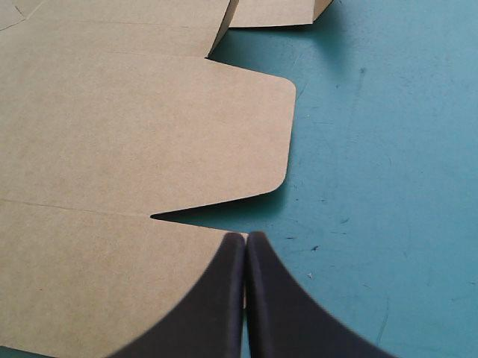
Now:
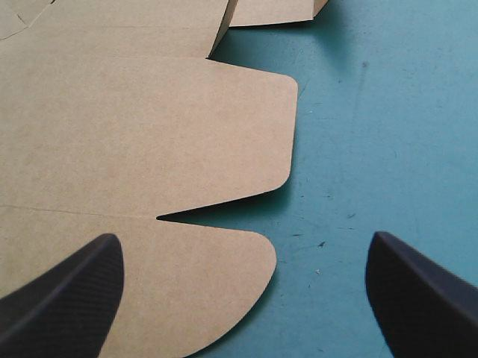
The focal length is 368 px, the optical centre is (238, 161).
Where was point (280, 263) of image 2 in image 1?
hidden
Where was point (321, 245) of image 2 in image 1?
[314, 249]
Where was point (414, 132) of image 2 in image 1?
[410, 139]
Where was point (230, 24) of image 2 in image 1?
[230, 24]
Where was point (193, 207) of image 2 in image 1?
[188, 207]
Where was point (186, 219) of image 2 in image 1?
[180, 219]
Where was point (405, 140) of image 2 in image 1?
[400, 147]
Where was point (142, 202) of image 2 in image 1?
[136, 200]
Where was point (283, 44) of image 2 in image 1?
[282, 47]
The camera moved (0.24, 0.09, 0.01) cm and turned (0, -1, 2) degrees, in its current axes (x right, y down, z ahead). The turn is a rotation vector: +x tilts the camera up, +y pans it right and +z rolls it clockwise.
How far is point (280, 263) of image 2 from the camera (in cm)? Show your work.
Same point in image 1: hidden, so can't triangulate
Depth: about 25.9 cm
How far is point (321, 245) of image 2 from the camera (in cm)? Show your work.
Same point in image 1: (314, 249)
Lens distortion: small
Without the rotation = (314, 249) rotated by (0, 1, -2) degrees = (324, 247)
Parallax in x = 324 - 321 = 3 px, too small to triangulate
Depth: about 26.6 cm
